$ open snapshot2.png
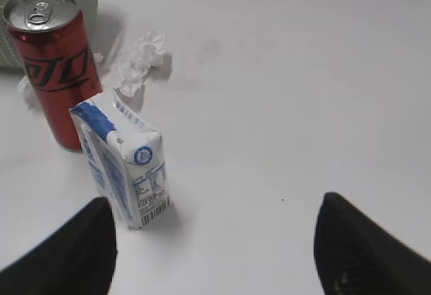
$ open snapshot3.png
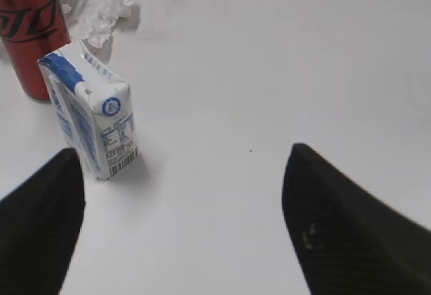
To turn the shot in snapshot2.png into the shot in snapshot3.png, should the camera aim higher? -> no
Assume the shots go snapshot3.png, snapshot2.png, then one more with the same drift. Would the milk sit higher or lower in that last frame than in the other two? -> lower
